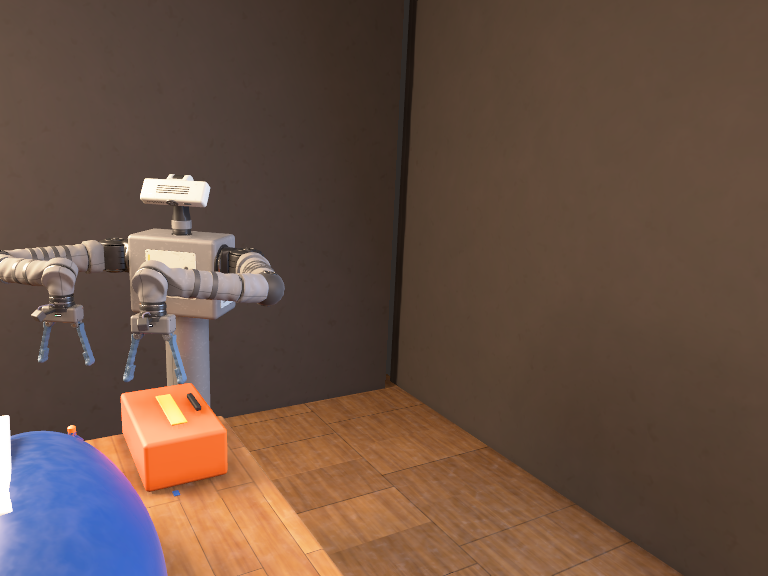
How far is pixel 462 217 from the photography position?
11.698ft

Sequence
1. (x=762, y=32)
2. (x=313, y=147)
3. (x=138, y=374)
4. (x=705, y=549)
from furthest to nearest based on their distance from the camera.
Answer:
1. (x=313, y=147)
2. (x=138, y=374)
3. (x=705, y=549)
4. (x=762, y=32)

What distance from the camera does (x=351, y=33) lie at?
359.1 centimetres

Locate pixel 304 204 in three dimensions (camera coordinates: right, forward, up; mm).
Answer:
(-466, 3676, 490)

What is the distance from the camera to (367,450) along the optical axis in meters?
3.415

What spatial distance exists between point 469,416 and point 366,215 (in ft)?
4.494

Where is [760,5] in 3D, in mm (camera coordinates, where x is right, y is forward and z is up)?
(1262, 2101, 947)

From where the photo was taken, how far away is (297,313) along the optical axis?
150.04 inches

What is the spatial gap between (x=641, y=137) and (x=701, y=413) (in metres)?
1.110

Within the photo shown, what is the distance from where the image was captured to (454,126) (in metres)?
3.562

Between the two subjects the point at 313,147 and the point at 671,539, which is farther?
the point at 313,147

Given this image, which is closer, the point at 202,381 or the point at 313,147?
the point at 202,381

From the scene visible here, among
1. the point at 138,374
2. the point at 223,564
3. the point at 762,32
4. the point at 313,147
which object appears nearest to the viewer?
the point at 223,564

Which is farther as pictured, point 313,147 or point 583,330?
point 313,147

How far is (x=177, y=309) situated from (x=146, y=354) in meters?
1.428

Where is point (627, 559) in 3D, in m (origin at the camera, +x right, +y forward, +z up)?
(1.013, 2.607, -1.129)

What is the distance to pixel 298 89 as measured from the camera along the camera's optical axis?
350.4cm

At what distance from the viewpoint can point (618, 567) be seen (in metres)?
2.554

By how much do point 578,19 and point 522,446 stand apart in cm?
208.4

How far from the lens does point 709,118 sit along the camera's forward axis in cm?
228.3

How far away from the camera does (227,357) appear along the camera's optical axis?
3641 millimetres

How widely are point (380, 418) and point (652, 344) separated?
177.1 centimetres

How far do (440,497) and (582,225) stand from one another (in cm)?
143.8
